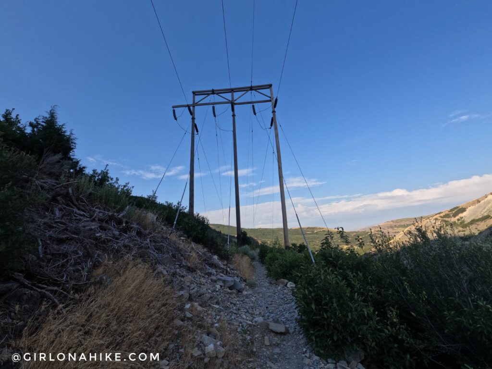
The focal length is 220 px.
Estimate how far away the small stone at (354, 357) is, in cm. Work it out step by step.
Edges: (346, 358), (364, 358)
Physical size ≈ 25.1 cm
Size in pixels = 364 − 346 = 18 px
Depth = focal length × physical size ÷ size in pixels = 220 × 25.1 ÷ 18 = 306.8 cm
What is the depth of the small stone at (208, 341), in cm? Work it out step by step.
Edges: (200, 337), (216, 344)
Physical size ≈ 26.4 cm
Size in pixels = √((216 − 200)² + (344 − 337)²) = 17 px
Depth = focal length × physical size ÷ size in pixels = 220 × 26.4 ÷ 17 = 341.6 cm
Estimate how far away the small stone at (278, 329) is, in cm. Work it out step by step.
Edges: (268, 326), (288, 330)
Physical size ≈ 38.2 cm
Size in pixels = √((288 − 268)² + (330 − 326)²) = 20 px
Depth = focal length × physical size ÷ size in pixels = 220 × 38.2 ÷ 20 = 420.2 cm
